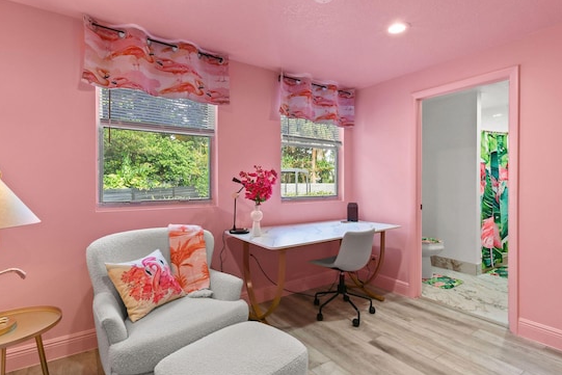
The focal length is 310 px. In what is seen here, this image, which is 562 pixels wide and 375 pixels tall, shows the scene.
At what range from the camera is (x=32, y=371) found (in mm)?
2123

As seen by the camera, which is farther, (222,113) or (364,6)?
(222,113)

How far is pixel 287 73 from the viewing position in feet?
10.8

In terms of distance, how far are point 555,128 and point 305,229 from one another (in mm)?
2204

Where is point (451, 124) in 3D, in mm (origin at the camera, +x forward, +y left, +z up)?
(4252, -2410, 899)

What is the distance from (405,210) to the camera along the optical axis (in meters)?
3.37

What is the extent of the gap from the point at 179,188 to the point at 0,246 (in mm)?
1231

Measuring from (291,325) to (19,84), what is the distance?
2.72 m

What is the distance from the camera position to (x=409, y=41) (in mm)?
2514

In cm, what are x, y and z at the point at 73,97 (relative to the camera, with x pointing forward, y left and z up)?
(227, 152, 66)

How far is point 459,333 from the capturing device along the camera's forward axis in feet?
8.27

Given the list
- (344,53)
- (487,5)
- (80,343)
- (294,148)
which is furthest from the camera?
(294,148)

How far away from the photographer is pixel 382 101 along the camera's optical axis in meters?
3.58

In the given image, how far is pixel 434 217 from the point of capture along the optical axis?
451cm

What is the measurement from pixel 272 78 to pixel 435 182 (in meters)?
2.88

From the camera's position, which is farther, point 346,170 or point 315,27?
point 346,170

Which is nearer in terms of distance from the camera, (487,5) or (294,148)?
(487,5)

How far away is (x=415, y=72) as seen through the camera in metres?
3.22

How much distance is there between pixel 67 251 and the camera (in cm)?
228

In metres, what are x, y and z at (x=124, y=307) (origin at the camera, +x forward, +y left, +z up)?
(2.00, 0.99, -0.76)

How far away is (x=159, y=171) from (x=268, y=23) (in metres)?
1.53

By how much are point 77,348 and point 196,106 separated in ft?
6.94

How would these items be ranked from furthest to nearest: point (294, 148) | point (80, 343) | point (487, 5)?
point (294, 148)
point (80, 343)
point (487, 5)
